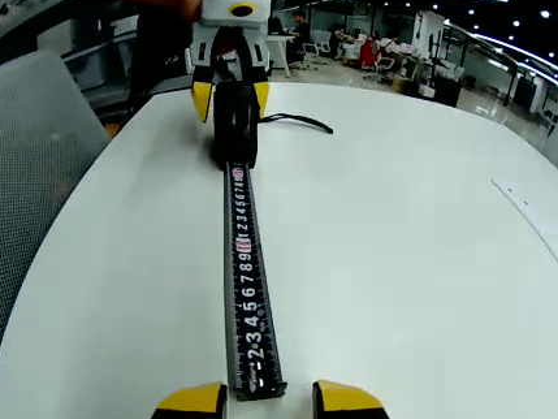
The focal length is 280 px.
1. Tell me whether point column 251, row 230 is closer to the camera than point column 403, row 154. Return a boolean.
True
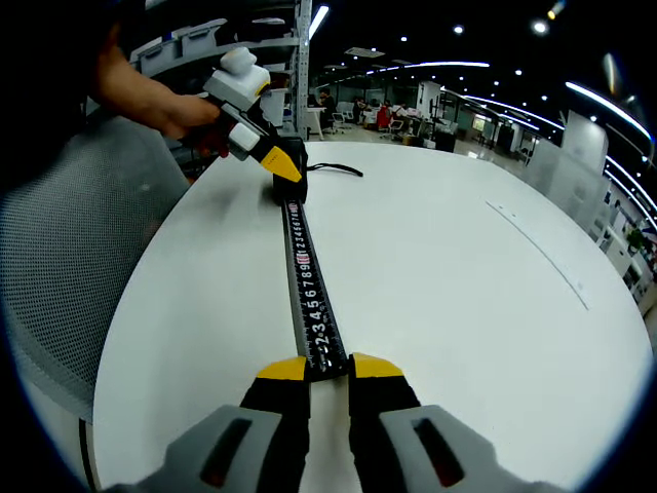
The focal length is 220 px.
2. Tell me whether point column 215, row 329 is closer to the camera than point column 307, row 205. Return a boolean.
True
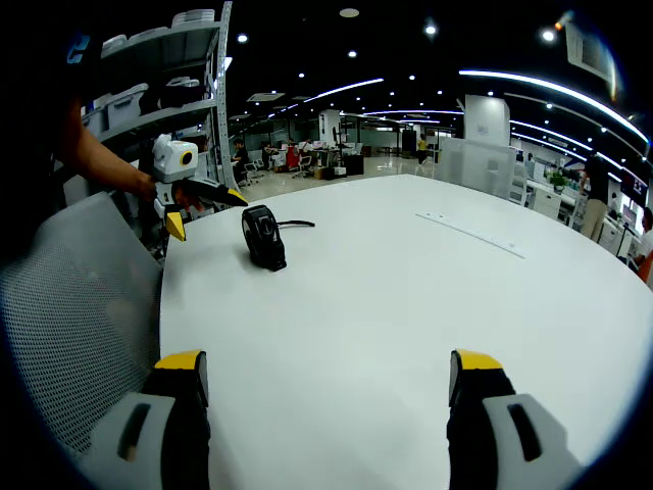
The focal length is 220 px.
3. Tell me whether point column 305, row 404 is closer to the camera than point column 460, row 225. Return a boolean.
True
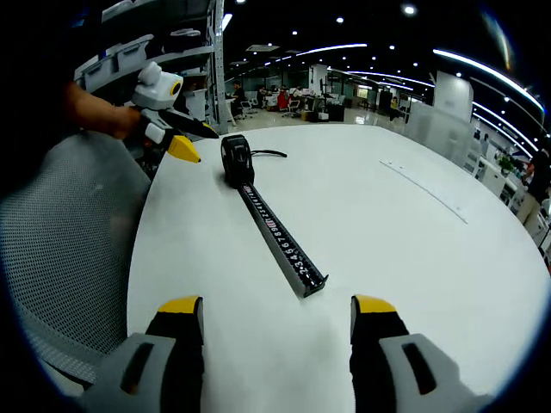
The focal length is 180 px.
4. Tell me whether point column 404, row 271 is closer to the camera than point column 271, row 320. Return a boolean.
False
